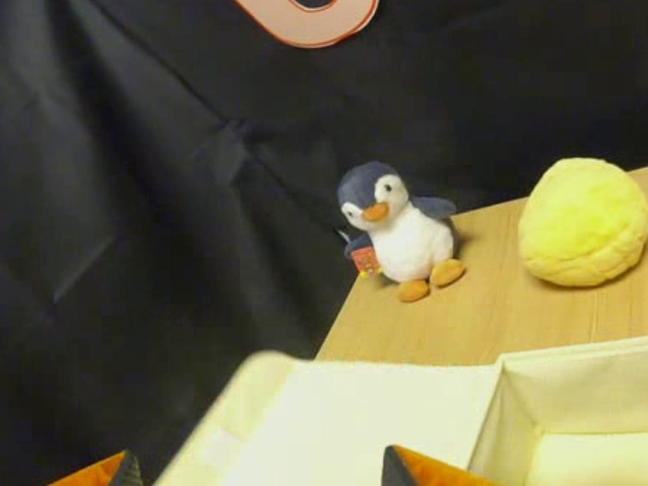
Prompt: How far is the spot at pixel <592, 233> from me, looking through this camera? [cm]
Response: 47 centimetres

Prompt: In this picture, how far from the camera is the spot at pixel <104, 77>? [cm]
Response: 99 centimetres

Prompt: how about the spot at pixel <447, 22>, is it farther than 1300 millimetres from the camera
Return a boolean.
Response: false

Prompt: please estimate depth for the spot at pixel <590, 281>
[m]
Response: 0.50 metres

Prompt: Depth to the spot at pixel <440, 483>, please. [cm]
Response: 11 centimetres

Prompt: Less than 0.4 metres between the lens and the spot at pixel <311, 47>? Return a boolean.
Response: false

